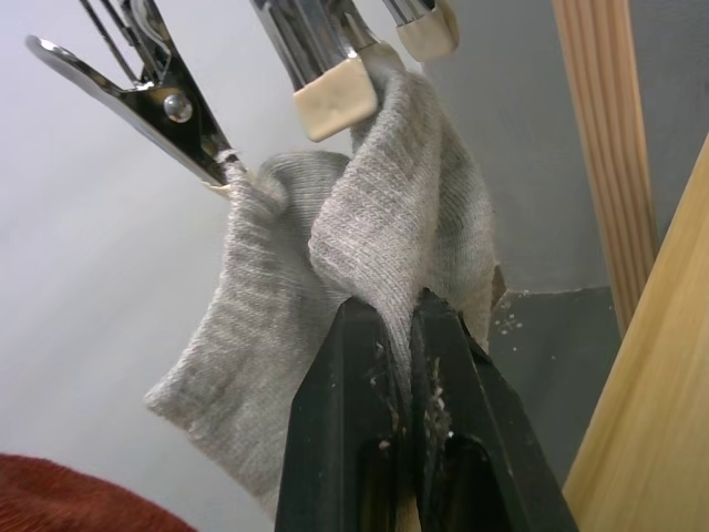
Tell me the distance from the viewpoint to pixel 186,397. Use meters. 0.079 m
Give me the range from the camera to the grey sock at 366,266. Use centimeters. 8.4 cm
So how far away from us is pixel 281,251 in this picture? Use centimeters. 9.5 cm
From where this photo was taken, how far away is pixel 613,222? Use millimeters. 380 mm
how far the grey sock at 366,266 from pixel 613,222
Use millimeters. 375 mm
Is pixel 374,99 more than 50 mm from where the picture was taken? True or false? True
